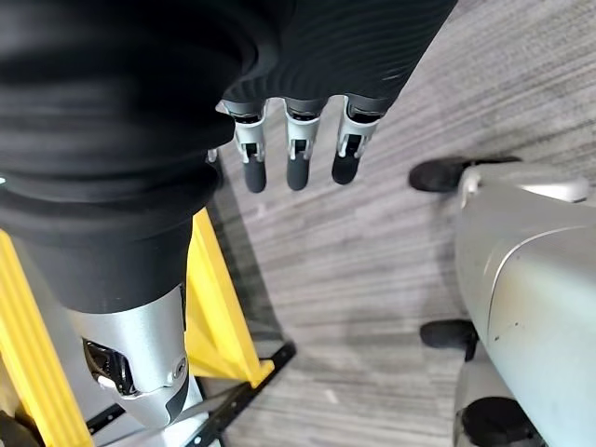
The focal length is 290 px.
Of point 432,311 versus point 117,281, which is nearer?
point 117,281

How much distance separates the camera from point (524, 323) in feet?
0.592

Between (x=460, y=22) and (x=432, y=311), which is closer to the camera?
(x=460, y=22)

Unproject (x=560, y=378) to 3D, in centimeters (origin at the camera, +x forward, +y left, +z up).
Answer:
(15.4, -14.6, -7.4)

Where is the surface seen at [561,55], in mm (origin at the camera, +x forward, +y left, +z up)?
(438, -420, 278)

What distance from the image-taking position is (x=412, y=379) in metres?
0.691

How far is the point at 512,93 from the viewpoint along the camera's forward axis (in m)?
0.481

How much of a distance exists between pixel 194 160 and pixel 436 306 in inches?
26.45

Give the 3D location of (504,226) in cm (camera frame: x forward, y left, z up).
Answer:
(22.6, -16.8, 0.9)

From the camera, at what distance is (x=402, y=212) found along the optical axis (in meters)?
0.612

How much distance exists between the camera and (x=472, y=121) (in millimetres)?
517

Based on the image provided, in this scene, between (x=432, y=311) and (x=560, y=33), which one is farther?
(x=432, y=311)

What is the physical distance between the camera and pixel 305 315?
81.7cm

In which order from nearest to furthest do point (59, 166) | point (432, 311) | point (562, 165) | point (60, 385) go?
1. point (59, 166)
2. point (60, 385)
3. point (562, 165)
4. point (432, 311)

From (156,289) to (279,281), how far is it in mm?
777

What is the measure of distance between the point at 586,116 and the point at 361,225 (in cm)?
39.6

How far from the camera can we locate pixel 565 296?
0.514ft

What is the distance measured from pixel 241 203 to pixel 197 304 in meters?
0.302

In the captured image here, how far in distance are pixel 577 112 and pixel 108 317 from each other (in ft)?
2.142

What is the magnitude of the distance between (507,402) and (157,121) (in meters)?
0.381

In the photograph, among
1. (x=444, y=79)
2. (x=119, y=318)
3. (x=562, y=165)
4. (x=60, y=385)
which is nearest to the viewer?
(x=119, y=318)

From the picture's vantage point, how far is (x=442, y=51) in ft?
1.689

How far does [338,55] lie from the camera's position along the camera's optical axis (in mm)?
83
